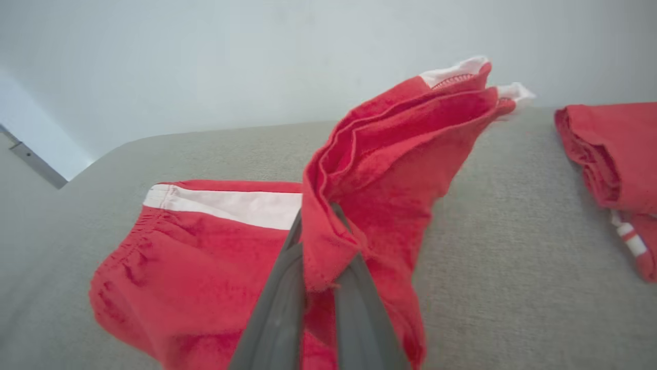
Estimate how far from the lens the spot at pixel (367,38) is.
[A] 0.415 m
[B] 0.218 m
A
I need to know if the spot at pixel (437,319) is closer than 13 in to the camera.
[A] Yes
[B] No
A
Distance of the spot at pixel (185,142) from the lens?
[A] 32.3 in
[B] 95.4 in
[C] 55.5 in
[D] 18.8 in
D
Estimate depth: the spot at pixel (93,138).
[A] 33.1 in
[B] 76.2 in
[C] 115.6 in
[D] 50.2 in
A
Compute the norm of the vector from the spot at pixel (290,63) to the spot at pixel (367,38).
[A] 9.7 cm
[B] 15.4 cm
B
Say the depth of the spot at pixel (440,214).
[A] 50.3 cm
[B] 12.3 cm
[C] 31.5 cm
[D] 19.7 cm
D
